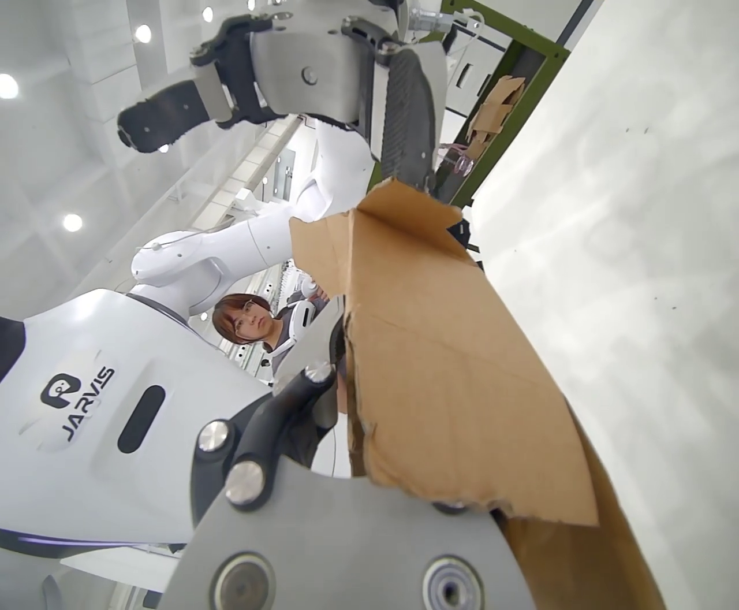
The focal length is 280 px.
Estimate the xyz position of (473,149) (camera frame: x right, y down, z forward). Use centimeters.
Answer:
(36.4, -46.0, 86.0)

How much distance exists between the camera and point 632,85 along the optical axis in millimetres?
244

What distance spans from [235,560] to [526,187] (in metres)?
0.480

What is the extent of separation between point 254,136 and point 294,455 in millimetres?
7933

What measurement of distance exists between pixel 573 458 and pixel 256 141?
7986 millimetres

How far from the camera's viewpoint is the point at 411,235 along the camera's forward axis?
0.430 ft

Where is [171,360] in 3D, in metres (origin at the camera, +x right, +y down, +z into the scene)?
(-0.224, 0.081, 0.318)

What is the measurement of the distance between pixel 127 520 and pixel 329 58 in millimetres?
425

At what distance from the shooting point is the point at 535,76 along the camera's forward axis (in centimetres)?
60.5

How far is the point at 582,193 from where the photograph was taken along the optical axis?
11.37 inches

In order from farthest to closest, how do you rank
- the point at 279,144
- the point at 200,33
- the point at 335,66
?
the point at 279,144
the point at 200,33
the point at 335,66

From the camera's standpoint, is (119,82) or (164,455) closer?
(164,455)

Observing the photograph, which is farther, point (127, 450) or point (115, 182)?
point (115, 182)

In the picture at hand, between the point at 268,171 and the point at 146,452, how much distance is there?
708.7 cm

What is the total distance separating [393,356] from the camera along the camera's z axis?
7.1 cm

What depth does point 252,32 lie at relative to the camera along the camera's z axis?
11.8 centimetres

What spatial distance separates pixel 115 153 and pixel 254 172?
8.775 ft

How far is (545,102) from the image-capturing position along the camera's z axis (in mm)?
378

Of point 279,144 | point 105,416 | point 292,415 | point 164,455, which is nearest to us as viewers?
point 292,415

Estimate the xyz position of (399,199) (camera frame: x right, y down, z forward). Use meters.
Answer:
(0.018, -0.042, 0.124)

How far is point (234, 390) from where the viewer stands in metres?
0.366

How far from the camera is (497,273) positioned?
0.412 meters

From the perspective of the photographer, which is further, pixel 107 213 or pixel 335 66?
pixel 107 213
